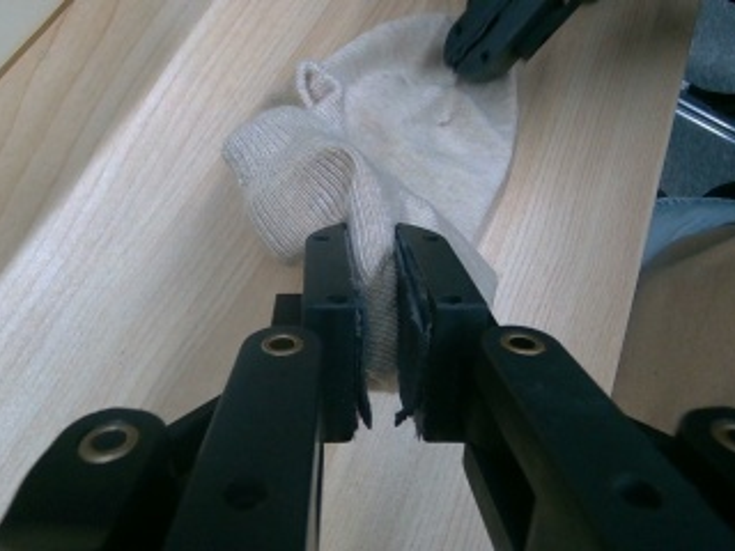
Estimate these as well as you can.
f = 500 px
Q1. Along the viewing direction, how far away is the sock at 389,148? Round it. Use a full sentence.
A1. The range from the camera to the sock at 389,148 is 18 cm.

Q2. What is the distance between the camera and the spot at pixel 708,331? Round it. Answer in a sentence.
A2. The camera's distance to the spot at pixel 708,331 comes out to 23 cm.

Q3. In the actual world, the spot at pixel 377,327 is how far from the sock at 389,148? Round it. Use a full sentence.
A3. The sock at 389,148 lies at a distance from the spot at pixel 377,327 of about 10 cm.

Q4. distance camera the spot at pixel 472,414
Round it. Use a full sentence.
A4. From the look of it, the spot at pixel 472,414 is 8 cm from the camera.

Q5. checking depth order, the spot at pixel 612,33 or the spot at pixel 377,327 nearer the camera? Use a full sentence.
A5. For the spot at pixel 612,33 versus the spot at pixel 377,327, closer to the camera is the spot at pixel 377,327.

Q6. The spot at pixel 178,104 and the spot at pixel 717,423: which of them is farther from the lens? Use a full sentence.
A6. Seen from the camera, of the spot at pixel 178,104 and the spot at pixel 717,423 the further one is the spot at pixel 178,104.

Q7. Estimate depth: the spot at pixel 311,379. Round it. Use a full sentence.
A7. From the lens, the spot at pixel 311,379 is about 7 cm away.

Q8. The spot at pixel 178,104 from the spot at pixel 717,423, distance? Round it. Use a full sentence.
A8. The actual distance between the spot at pixel 178,104 and the spot at pixel 717,423 is close to 18 cm.

